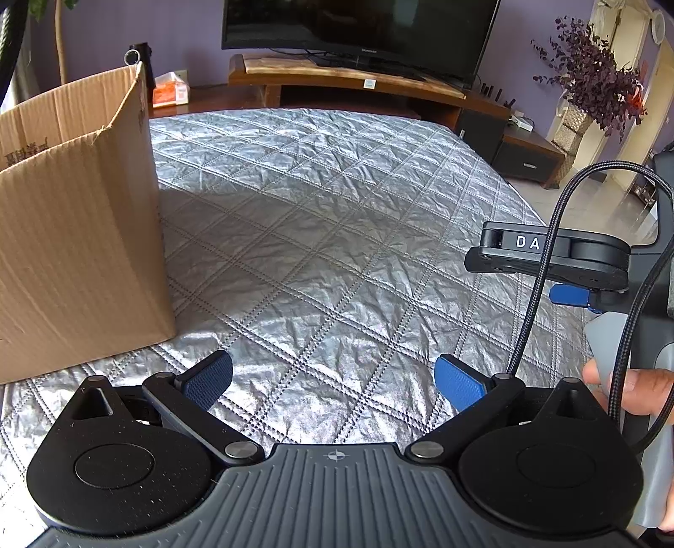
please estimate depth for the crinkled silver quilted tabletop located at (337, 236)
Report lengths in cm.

The crinkled silver quilted tabletop located at (337, 236) sits about 29.3 centimeters away.

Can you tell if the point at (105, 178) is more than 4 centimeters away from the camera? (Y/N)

Y

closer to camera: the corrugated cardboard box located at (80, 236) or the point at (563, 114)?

The corrugated cardboard box located at (80, 236).

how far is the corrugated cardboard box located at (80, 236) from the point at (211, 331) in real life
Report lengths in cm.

~11.8 centimeters

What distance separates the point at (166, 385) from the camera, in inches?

3.3 inches, roughly.

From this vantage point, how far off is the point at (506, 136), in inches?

Around 45.4 inches.

